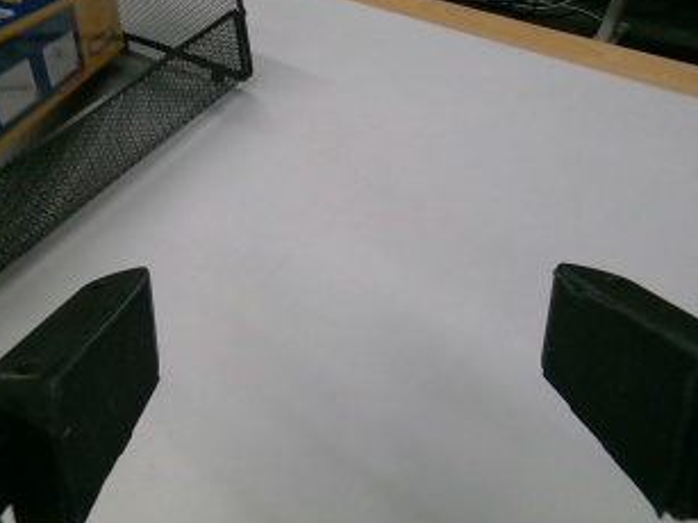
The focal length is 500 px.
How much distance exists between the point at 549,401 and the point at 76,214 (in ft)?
0.876

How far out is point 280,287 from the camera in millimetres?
250

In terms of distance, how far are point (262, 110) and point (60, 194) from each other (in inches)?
5.66

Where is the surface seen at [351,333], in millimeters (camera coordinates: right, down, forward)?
(0, 34, 235)

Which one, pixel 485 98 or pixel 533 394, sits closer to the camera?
pixel 533 394

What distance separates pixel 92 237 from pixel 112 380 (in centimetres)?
22.6

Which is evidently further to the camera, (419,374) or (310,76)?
(310,76)

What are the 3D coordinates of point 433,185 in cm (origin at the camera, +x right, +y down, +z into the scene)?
(4.8, -4.4, 29.3)

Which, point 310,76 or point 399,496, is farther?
point 310,76

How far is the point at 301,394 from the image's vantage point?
217mm

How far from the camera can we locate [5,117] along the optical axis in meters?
0.257

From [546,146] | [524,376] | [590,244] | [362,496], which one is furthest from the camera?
[546,146]

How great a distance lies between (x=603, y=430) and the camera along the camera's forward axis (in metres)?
0.085

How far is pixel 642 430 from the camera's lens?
7.7 cm

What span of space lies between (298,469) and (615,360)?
149 millimetres

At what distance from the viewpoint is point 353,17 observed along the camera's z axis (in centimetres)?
40.9

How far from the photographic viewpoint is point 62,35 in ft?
0.949

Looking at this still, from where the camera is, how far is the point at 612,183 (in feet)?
0.958

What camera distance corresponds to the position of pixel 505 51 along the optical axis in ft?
1.232

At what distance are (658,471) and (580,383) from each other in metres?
0.018

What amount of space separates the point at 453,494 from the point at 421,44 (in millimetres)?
319

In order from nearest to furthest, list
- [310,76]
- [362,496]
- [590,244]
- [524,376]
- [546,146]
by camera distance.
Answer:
[362,496] < [524,376] < [590,244] < [546,146] < [310,76]

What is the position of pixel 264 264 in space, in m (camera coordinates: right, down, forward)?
(-0.045, 0.002, 0.258)
